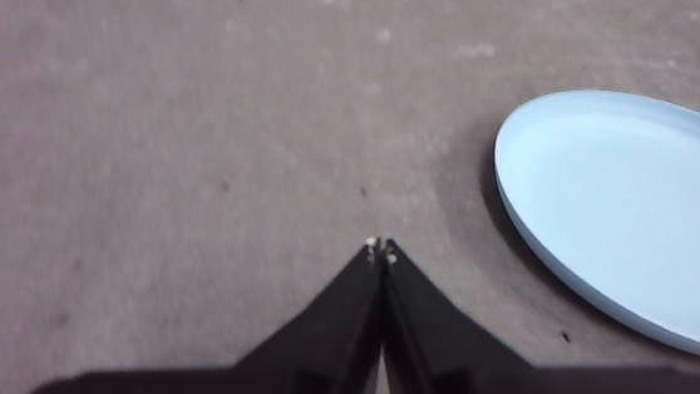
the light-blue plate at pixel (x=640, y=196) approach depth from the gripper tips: 8.3 inches.
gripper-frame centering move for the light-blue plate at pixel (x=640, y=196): 6.2 inches to the right, 3.2 inches down.
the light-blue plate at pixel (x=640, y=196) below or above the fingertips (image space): Above.
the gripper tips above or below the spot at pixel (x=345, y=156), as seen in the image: Below.
